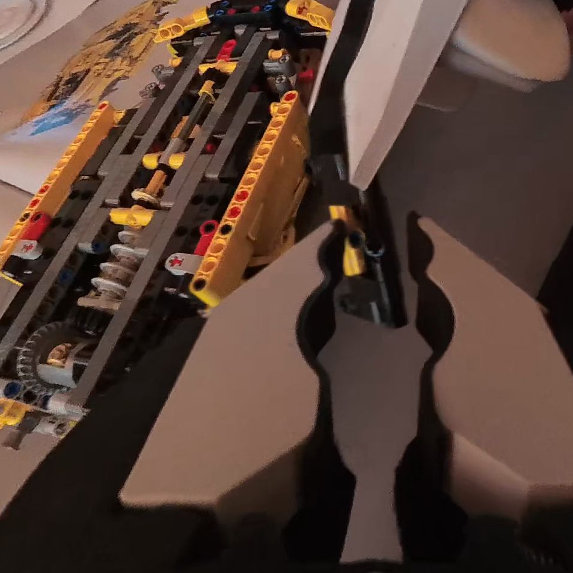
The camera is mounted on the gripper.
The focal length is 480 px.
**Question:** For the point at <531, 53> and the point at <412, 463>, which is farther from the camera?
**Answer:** The point at <412, 463>.

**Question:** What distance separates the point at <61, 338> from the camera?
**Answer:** 21.6cm.

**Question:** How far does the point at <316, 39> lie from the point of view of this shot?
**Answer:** 25.9cm.

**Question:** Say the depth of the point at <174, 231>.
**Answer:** 21.0cm.

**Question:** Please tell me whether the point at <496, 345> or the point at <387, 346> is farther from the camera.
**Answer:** The point at <387, 346>.

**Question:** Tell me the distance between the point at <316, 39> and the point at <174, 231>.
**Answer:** 13.6cm.

